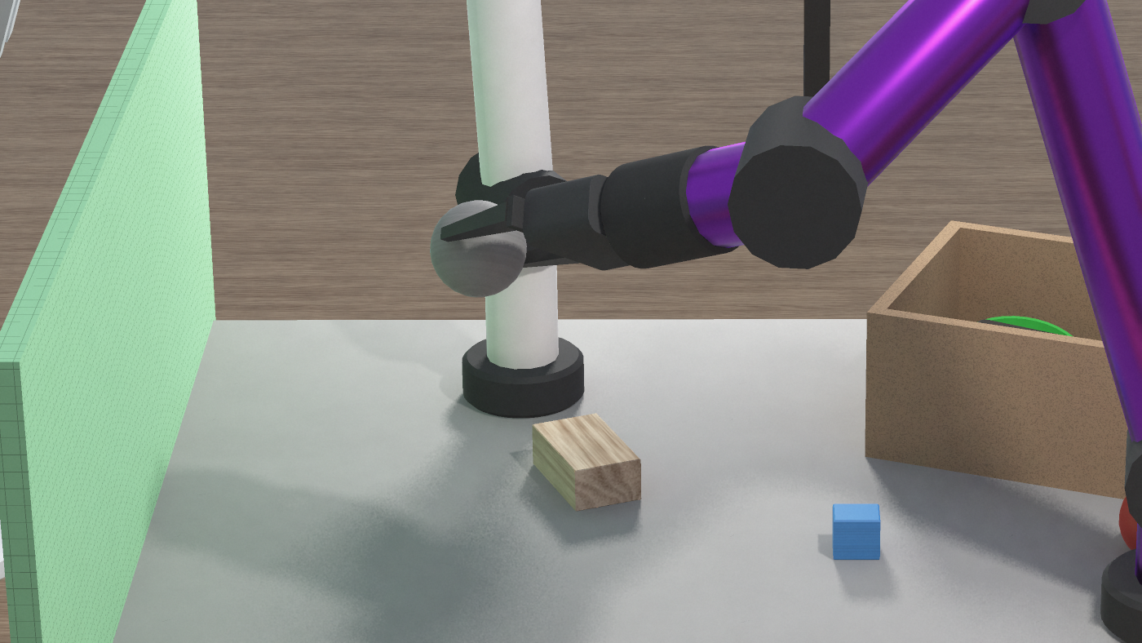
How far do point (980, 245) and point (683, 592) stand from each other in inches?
18.41

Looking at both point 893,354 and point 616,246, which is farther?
point 893,354

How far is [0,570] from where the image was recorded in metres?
3.742

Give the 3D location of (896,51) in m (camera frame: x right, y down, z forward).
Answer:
(0.207, -0.171, 2.417)

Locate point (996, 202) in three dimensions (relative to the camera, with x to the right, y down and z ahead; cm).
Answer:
(65.1, -18.2, 581.5)

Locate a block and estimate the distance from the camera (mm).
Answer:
(856,532), 2736 mm

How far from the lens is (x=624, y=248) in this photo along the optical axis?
8.176ft

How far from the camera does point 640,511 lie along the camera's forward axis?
2.826 meters

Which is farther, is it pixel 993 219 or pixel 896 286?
pixel 993 219

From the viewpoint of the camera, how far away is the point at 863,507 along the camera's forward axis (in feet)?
9.026

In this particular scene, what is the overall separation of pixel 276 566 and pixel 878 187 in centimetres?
322.9

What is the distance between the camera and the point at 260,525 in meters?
2.815

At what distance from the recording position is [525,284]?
9.696 feet

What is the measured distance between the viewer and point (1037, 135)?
239.35 inches

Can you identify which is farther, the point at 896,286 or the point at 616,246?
the point at 896,286

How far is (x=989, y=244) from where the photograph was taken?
300.8 cm

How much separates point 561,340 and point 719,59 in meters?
3.451

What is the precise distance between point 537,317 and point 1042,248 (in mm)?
401
